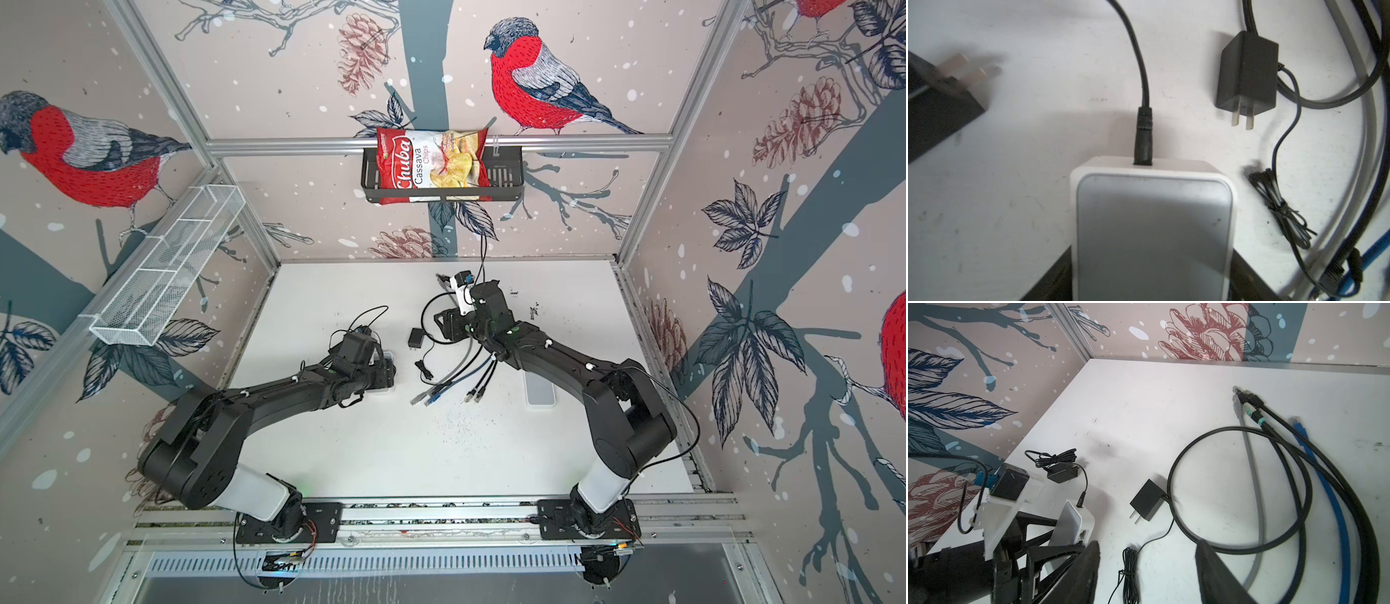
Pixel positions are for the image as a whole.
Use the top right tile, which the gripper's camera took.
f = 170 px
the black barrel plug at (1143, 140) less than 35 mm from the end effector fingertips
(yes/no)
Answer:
No.
